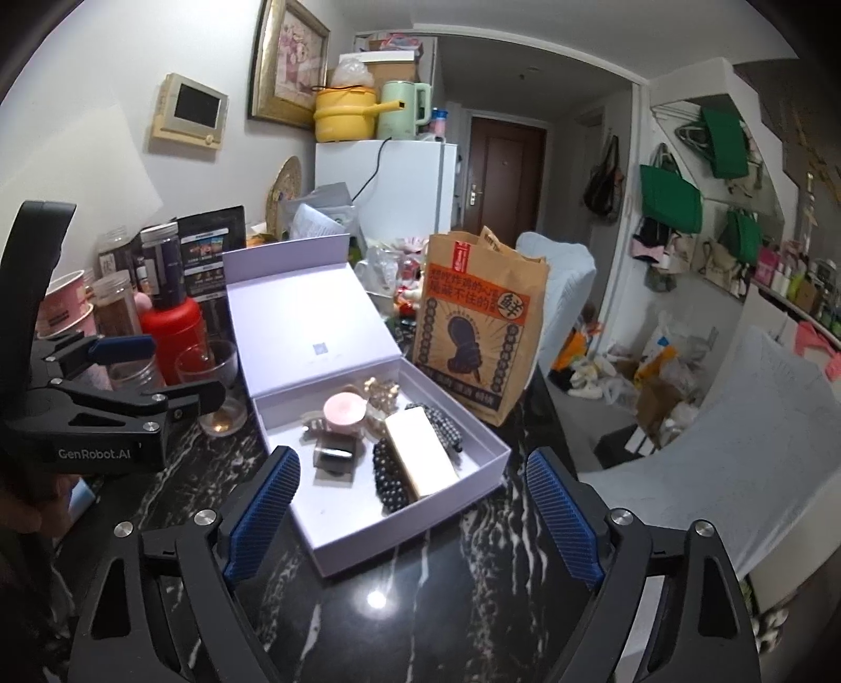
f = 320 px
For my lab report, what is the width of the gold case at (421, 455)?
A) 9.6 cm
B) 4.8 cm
B
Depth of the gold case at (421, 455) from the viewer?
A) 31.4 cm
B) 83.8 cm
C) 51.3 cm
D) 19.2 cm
A
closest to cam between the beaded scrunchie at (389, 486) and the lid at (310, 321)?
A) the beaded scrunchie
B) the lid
A
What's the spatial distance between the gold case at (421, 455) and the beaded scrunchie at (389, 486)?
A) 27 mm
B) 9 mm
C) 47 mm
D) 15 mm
C
